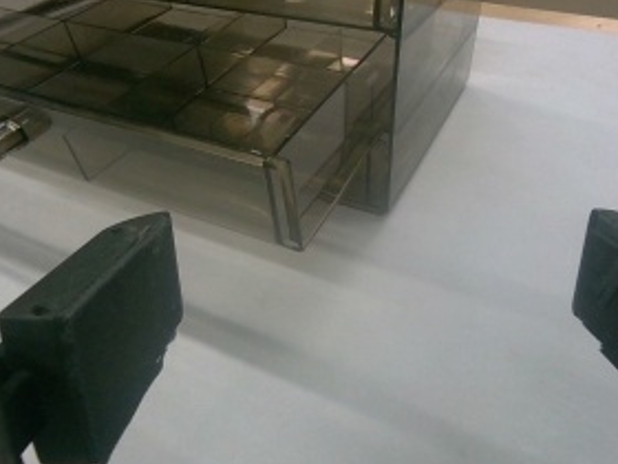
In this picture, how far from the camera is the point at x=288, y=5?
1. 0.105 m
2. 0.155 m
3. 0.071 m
2
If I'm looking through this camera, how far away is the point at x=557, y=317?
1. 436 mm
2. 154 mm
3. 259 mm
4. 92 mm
2
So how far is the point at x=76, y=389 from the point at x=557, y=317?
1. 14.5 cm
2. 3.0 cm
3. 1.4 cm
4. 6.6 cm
1
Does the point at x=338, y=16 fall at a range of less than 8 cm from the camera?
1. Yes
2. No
2
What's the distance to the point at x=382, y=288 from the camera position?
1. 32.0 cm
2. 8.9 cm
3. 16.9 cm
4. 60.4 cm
3
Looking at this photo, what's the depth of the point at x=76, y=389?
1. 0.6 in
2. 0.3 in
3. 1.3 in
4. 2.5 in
4
